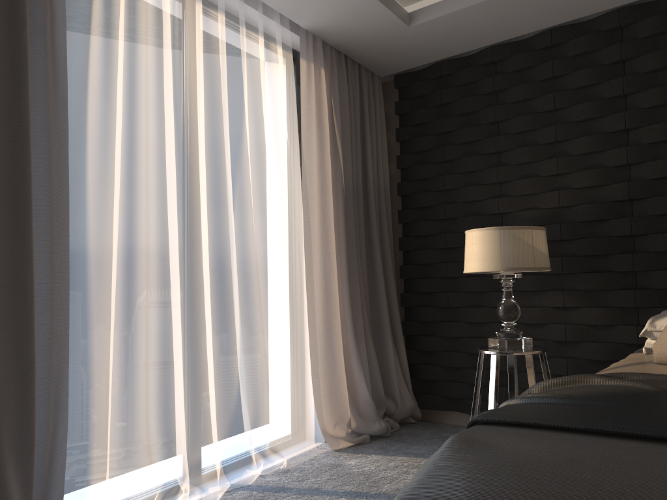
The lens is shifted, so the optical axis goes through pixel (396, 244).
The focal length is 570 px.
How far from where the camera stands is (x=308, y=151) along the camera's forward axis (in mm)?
3398

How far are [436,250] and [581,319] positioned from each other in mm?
1089

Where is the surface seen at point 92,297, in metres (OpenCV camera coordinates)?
(-1.14, 0.20, 2.15)

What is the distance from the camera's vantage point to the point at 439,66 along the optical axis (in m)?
3.96

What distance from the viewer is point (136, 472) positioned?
90.3 inches

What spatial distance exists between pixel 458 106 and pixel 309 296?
1631 mm

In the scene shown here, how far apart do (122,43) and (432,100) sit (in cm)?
219

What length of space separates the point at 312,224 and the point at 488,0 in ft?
5.26

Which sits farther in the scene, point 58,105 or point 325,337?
point 325,337

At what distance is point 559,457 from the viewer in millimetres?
1294

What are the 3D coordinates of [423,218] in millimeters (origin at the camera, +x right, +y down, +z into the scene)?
(187, -183, 4043)

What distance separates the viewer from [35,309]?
1.82 meters

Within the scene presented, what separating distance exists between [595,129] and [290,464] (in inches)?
101

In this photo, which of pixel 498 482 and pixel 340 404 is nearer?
pixel 498 482

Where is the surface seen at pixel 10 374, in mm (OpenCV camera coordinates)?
(-1167, 392, 1730)

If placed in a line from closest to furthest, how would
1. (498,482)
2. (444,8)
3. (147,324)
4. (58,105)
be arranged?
(498,482), (58,105), (147,324), (444,8)

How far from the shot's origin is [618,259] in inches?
127

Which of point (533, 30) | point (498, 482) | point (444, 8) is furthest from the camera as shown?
point (533, 30)

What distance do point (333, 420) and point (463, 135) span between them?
2.00m

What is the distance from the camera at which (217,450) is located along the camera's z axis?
8.59ft

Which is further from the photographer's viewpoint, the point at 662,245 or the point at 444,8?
the point at 444,8

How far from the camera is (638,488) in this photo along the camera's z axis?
1.14m

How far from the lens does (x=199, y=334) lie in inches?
101
